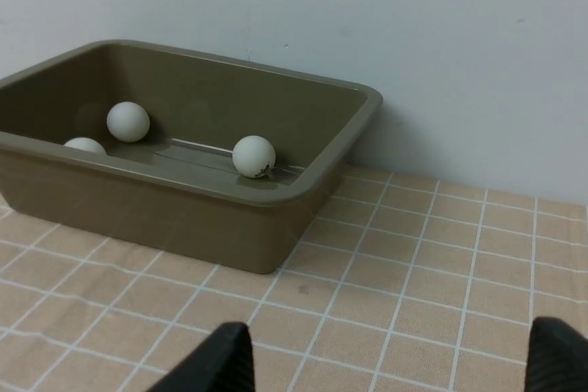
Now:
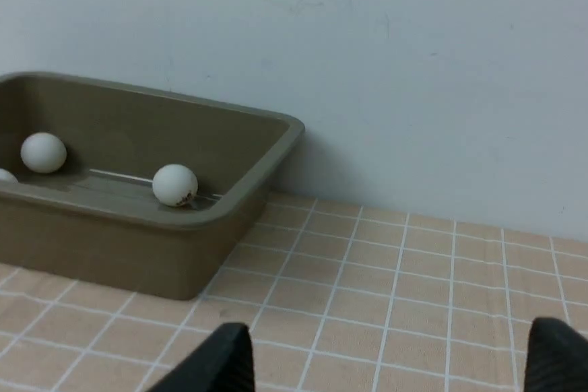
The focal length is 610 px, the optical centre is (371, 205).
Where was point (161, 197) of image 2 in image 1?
[240, 169]
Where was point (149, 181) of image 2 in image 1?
[229, 152]
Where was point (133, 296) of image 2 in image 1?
[216, 268]
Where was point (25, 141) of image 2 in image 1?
[111, 110]
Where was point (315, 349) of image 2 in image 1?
[393, 330]
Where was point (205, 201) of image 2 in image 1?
[282, 173]
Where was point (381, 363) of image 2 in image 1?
[460, 347]
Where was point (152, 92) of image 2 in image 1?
[231, 62]
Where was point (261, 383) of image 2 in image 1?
[339, 363]
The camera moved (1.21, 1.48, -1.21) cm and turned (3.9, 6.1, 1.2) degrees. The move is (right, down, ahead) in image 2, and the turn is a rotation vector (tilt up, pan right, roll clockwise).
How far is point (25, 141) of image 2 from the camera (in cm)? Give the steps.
In image 1: (111, 110)
Lens distortion: small
Without the rotation = (111, 110) rotated by (-3.9, -6.1, -1.2) degrees = (31, 155)
Parallax in y = 155 - 141 = 14 px
Pixels from centre = 155 - 205 = -50 px
Depth = (focal length * move down - pixels from centre * move ahead) / parallax = (610 * 1.48 - (-50) * (-1.21)) / 14 = (902.8 - 60.5) / 14 = 842.3 / 14 = 60.2 cm
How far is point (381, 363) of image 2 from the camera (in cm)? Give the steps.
In image 1: (460, 347)
Lens distortion: small
Without the rotation = (460, 347) rotated by (-3.9, -6.1, -1.2) degrees = (399, 389)
Parallax in y = 389 - 363 = 26 px
Pixels from centre = 389 - 205 = 184 px
Depth = (focal length * move down - pixels from centre * move ahead) / parallax = (610 * 1.48 - 184 * (-1.21)) / 26 = (902.8 - (-222.64)) / 26 = 1125.44 / 26 = 43.3 cm
